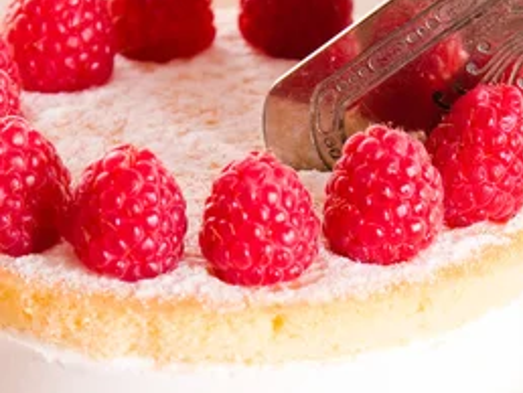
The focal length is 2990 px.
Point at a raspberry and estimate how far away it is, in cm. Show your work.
Pixel: (485, 154)
Edges: (475, 221), (495, 84)
Size in pixels = √((495 − 475)² + (221 − 84)²) = 138 px
Real size ≈ 2.3 cm
Distance from the camera = focal length × real size / size in pixels = 2990 × 2.3 / 138 = 49.8 cm
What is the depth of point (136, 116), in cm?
52.8
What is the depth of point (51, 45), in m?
0.529
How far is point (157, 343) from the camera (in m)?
0.480
